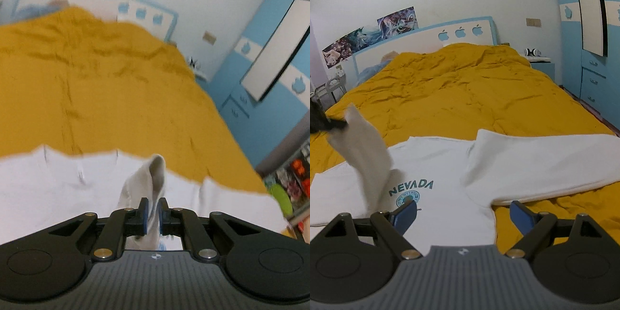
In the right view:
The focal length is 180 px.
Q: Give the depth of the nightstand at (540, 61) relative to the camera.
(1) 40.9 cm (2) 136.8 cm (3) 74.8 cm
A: 2
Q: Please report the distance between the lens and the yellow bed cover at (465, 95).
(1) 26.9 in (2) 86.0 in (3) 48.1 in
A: 1
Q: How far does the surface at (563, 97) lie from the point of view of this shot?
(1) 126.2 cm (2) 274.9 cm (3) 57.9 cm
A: 3
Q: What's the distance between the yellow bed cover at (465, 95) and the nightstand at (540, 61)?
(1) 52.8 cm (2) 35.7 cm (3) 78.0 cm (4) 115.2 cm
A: 4
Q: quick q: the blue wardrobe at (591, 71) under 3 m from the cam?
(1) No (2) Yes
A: 2
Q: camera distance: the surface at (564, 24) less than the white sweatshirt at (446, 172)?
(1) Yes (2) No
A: 2
